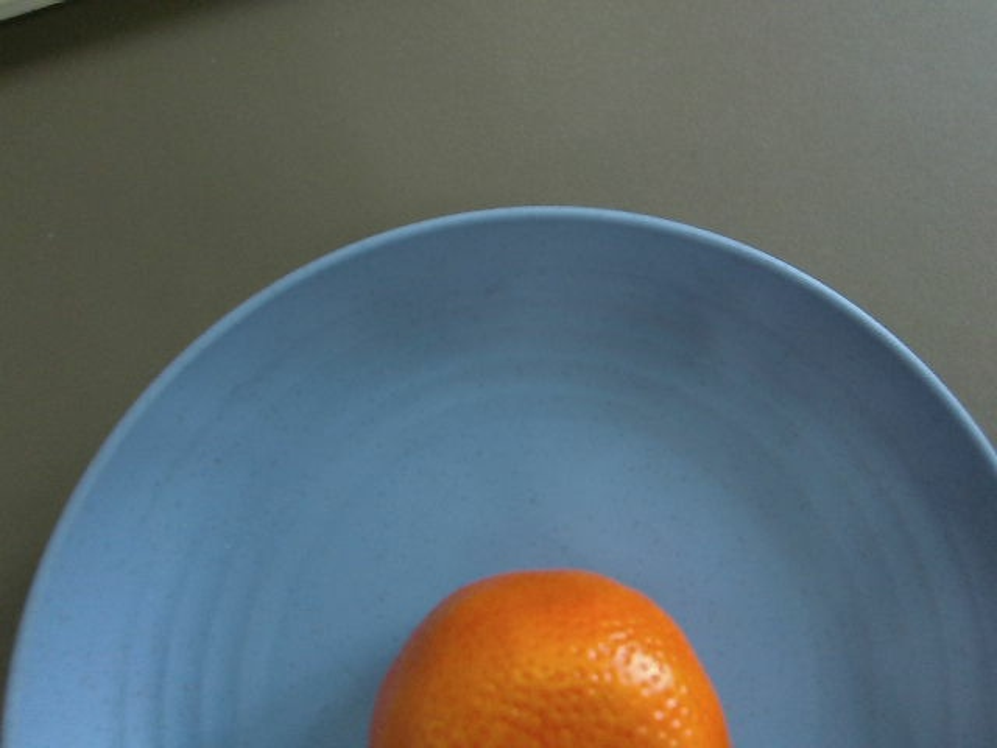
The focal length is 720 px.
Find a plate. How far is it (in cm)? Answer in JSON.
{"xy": [472, 396], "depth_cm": 18.0}
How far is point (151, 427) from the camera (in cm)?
15.3
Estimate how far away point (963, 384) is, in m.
0.19
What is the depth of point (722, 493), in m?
0.18
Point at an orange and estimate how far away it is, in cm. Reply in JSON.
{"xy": [558, 658], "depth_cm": 13.2}
